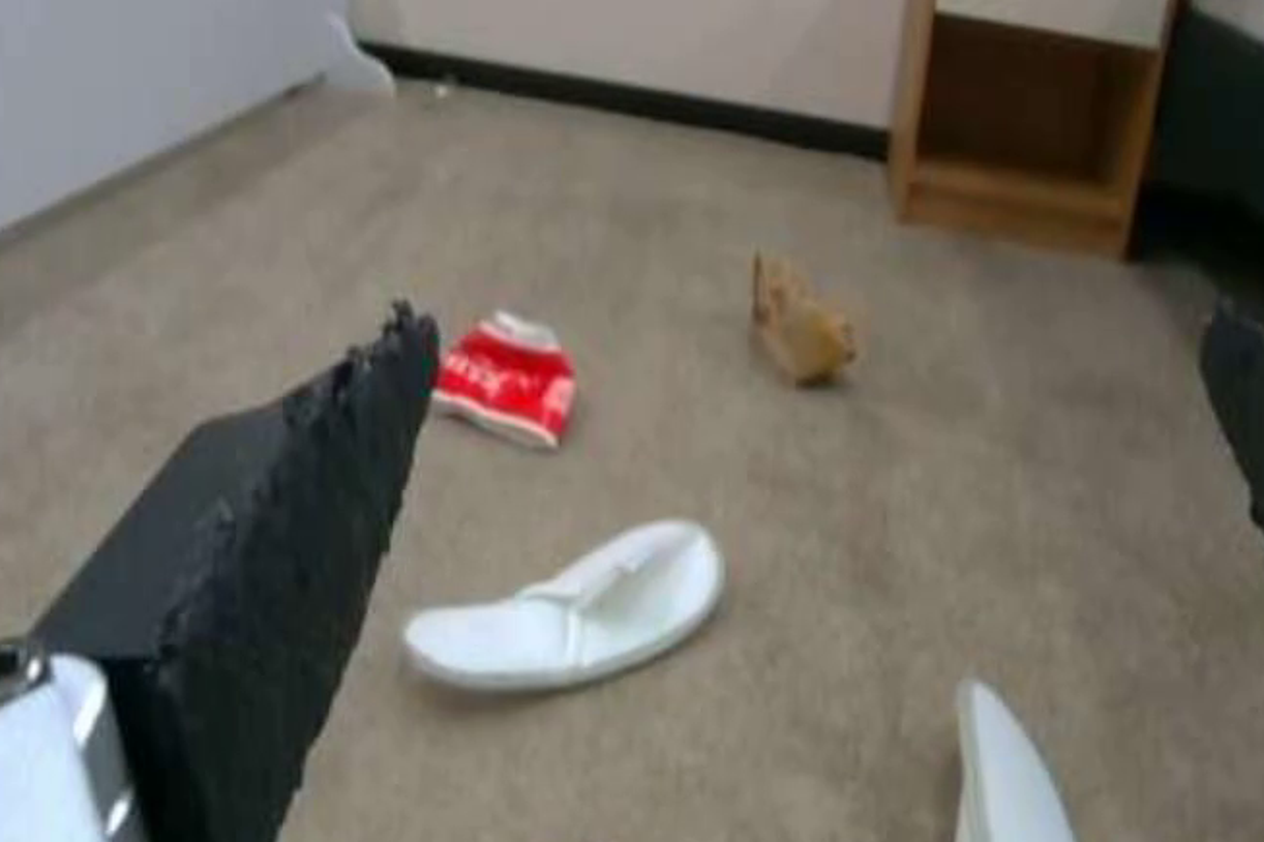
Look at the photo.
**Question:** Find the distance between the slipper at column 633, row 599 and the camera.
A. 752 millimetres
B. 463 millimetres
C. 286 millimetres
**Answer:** A.

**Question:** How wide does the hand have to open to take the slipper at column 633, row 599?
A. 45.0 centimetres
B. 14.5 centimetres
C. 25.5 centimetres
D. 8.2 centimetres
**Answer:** D.

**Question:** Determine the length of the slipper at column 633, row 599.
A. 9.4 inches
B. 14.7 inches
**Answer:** A.

